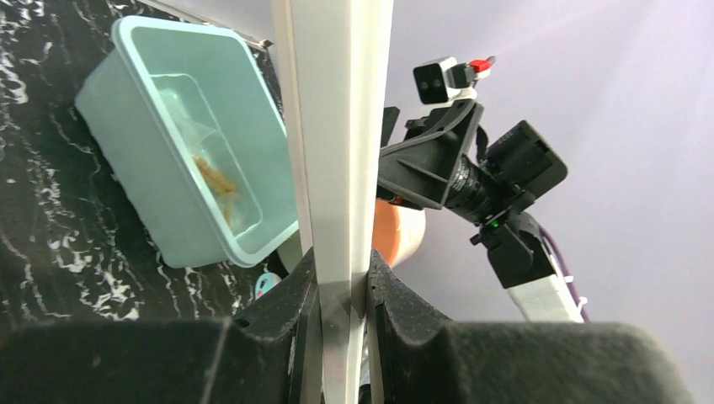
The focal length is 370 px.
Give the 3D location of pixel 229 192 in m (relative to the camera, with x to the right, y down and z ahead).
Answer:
(-0.195, -0.021, 0.584)

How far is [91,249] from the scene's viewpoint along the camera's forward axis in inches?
15.84

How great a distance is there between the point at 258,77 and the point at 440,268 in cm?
53.2

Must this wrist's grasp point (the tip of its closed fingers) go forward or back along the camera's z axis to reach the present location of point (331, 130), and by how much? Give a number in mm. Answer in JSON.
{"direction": "back", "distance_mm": 78}

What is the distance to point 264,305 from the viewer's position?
83 mm

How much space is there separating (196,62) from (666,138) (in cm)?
75.4

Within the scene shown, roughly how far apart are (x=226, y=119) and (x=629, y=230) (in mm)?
708

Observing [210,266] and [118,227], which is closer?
[118,227]

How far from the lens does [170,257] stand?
46.1 centimetres

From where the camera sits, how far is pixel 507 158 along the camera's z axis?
363 mm

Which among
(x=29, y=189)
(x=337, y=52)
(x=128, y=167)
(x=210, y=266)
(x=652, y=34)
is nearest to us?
(x=337, y=52)

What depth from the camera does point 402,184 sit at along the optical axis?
0.293 m

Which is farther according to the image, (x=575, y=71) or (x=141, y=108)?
(x=575, y=71)

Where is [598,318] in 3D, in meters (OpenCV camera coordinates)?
(0.455, 0.207, 0.660)

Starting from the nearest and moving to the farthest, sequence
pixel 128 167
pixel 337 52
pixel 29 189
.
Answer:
pixel 337 52
pixel 29 189
pixel 128 167

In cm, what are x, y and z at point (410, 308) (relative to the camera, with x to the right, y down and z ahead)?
(1.3, 2.3, 8.0)

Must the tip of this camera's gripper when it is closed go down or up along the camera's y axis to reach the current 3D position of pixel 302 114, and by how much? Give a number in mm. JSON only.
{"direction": "up", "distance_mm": 35}

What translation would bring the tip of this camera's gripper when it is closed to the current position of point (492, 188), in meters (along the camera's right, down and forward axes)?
(0.152, -0.036, 0.234)

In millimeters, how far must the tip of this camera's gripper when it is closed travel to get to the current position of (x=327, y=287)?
44

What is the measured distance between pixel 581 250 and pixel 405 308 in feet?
2.351

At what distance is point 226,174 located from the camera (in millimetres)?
597

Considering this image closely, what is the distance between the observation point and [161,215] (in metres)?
0.431

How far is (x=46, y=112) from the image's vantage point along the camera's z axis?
1.324 feet

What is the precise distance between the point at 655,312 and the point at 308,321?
786mm

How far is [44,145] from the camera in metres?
0.392

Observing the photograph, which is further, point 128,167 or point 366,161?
point 128,167

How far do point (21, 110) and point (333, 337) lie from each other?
18.06 inches
